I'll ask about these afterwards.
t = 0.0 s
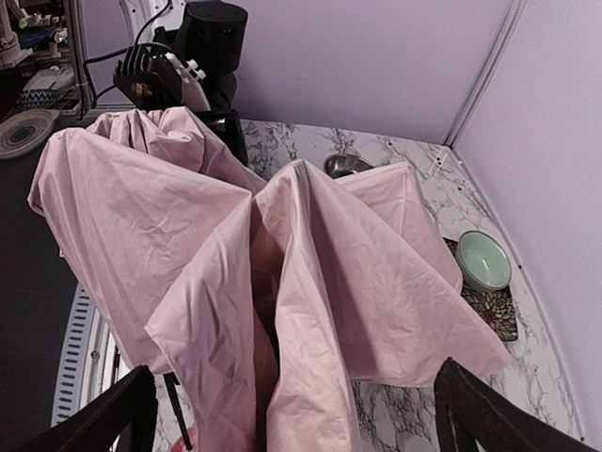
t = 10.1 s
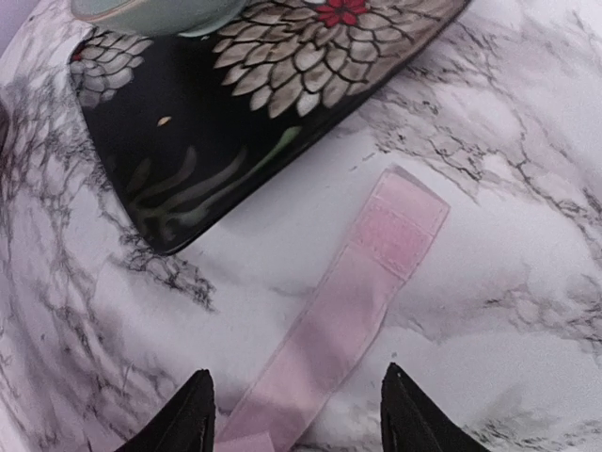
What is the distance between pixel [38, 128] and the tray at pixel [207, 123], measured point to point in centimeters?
About 19.8 centimeters
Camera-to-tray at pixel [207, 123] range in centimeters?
About 14.5 centimeters
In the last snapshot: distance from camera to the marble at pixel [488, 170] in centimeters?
About 11.8 centimeters
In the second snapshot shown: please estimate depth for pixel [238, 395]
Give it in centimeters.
About 12.6 centimeters
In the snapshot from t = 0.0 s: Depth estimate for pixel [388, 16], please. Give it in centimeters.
About 62.5 centimeters
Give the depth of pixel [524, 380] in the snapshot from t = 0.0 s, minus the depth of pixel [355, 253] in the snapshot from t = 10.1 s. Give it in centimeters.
28.9 centimeters
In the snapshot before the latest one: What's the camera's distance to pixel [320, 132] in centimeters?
About 76.6 centimeters
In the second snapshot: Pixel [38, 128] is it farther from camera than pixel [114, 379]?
Yes
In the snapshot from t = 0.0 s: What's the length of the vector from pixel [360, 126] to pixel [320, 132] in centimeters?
About 15.7 centimeters
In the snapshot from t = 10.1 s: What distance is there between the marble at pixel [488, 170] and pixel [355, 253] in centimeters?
About 6.7 centimeters
